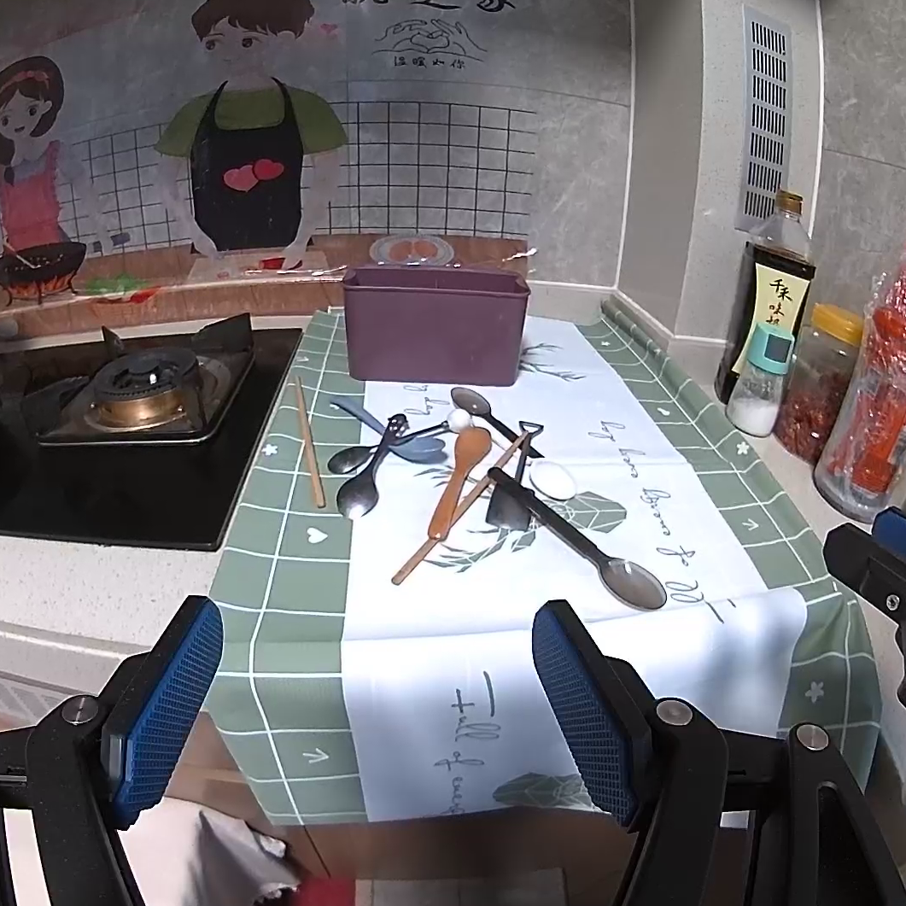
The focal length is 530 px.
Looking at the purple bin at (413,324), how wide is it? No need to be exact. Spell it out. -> seven inches
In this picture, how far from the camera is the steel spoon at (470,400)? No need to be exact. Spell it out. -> twenty inches
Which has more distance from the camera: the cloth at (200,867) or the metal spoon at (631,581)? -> the cloth
